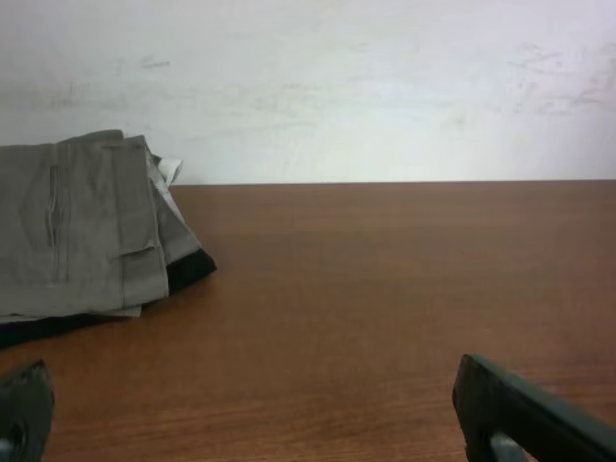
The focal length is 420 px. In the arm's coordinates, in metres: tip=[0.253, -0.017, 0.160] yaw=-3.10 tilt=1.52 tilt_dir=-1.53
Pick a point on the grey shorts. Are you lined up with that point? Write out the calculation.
Grey shorts: pixel (17, 232)
Spot straight below the gripper: below the image
Gap right in the image ≈ -0.210 m
Gap up in the image ≈ 0.253 m
Image right, in the arm's axes = (cos(yaw), sin(yaw)) = (cos(-3.10), sin(-3.10)) = (-0.999, -0.042)
Image up, in the arm's axes = (-sin(yaw), cos(yaw)) = (0.042, -0.999)
Move = gap right · image right + gap up · image up = -0.210 · (-0.999, -0.042) + 0.253 · (0.042, -0.999) = (0.220, -0.244) m
Goal = tip + move = (0.253, -0.017) + (0.220, -0.244) = (0.473, -0.261) m
Length of the move = √(0.220² + (-0.244)²) = 0.329 m
Lined up (within 0.02 m)? 0.329 ≥ 0.02, so no
